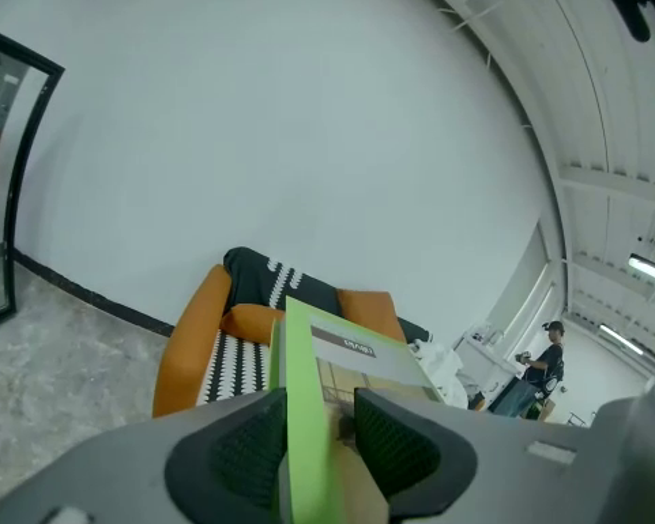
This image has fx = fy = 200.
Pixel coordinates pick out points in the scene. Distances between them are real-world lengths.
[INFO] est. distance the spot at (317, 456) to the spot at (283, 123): 41.1 inches.
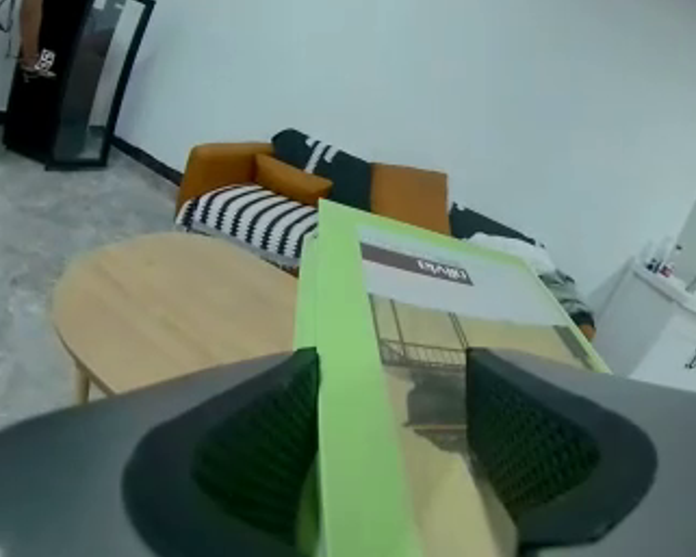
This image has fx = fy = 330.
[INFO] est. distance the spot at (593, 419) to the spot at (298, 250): 45.4 inches.
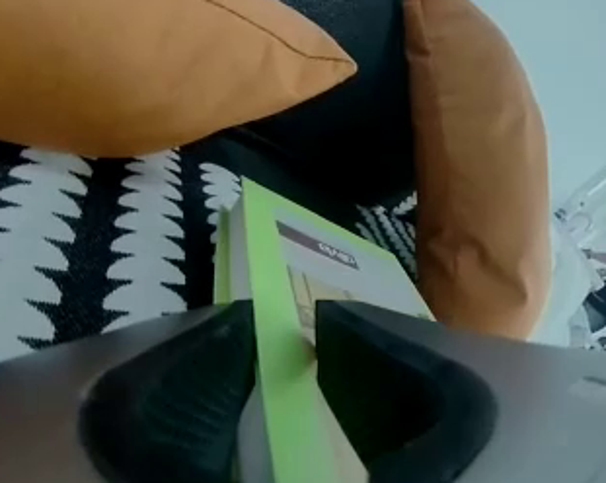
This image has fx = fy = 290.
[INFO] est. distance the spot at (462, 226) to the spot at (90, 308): 13.0 inches.
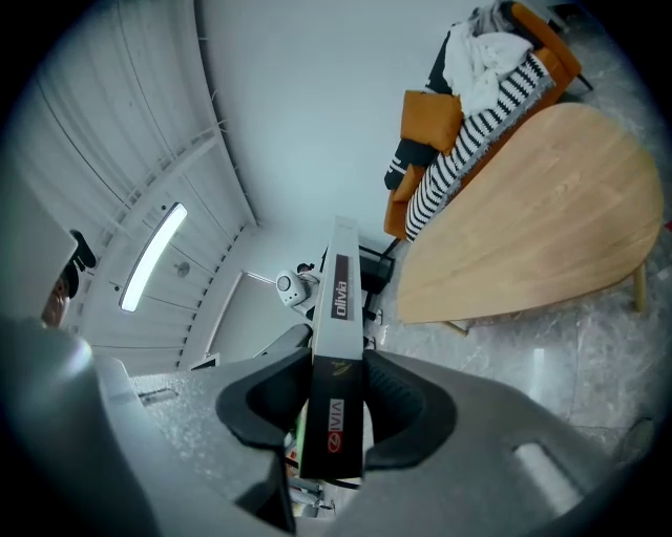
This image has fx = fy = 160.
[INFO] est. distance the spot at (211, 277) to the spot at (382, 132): 133.1 inches.
